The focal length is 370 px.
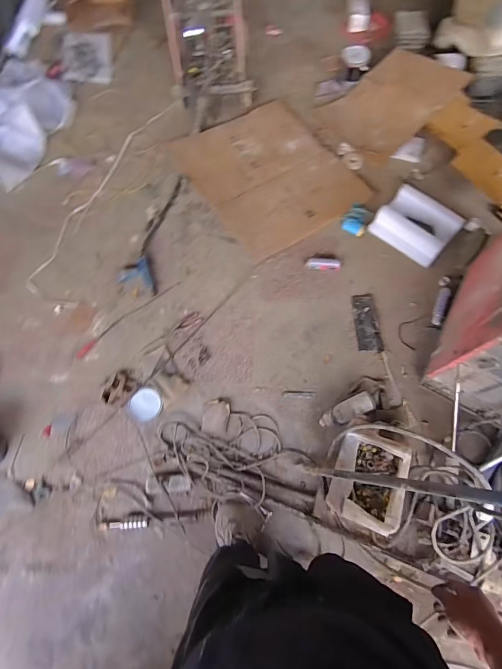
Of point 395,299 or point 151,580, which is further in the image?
point 395,299

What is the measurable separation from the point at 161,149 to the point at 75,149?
55.5 centimetres

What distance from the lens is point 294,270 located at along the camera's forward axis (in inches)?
69.39

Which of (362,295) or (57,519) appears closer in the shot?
(57,519)

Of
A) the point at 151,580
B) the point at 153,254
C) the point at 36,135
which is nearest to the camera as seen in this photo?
the point at 151,580

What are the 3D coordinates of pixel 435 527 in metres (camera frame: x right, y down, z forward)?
(0.645, 0.675, 1.281)

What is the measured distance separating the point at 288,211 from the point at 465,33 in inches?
58.44

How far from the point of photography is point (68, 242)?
1.870 m

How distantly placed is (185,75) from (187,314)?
138.9 centimetres

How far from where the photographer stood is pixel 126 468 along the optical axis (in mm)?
1458

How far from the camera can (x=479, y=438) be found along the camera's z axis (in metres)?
1.414

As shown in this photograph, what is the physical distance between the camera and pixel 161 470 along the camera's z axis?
144.0 centimetres

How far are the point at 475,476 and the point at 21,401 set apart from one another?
1.759 meters

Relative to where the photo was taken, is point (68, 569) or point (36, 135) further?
point (36, 135)

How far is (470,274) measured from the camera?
1.500 metres

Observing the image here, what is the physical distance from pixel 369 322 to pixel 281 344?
41.2 cm

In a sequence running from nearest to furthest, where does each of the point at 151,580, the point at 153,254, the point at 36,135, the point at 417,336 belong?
the point at 151,580
the point at 417,336
the point at 153,254
the point at 36,135

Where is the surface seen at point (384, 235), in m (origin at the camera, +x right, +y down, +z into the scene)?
(0.660, -0.492, 1.812)

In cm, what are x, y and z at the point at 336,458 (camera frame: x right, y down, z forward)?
(32.5, 47.2, 139.5)

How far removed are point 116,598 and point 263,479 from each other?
26.27 inches

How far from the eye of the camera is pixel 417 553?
131.5 cm

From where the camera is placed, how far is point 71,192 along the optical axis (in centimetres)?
198.8

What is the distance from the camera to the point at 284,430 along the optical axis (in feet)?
4.910
